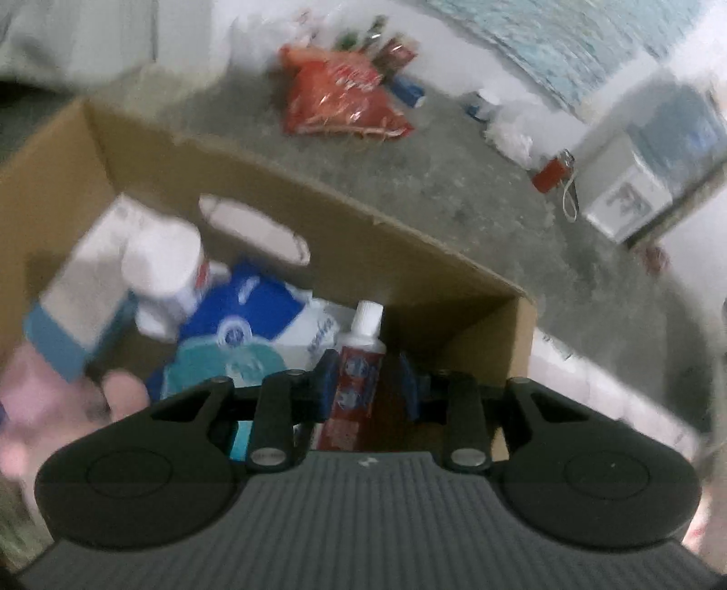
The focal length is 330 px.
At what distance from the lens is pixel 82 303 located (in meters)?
0.159

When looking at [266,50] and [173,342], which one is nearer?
[173,342]

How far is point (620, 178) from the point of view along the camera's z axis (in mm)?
915

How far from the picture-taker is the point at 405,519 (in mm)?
42

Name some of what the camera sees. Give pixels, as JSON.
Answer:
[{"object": "toothpaste tube", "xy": [358, 364]}]

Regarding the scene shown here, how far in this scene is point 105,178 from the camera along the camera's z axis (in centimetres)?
17.6

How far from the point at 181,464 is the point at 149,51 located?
1.289 meters

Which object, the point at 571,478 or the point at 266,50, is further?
the point at 266,50

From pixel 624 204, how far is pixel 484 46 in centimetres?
77.9

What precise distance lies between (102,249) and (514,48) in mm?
1290

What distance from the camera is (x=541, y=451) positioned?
0.054 metres

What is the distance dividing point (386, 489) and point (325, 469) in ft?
0.039

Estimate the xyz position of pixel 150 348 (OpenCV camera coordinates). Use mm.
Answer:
(-132, 38, 176)

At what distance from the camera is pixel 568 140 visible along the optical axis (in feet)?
3.454

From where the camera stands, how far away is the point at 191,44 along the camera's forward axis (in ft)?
2.529

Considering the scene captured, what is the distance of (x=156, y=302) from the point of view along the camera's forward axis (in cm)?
14.7

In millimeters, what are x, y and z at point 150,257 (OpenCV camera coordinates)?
(-109, -15, 146)

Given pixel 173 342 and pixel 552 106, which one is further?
pixel 552 106
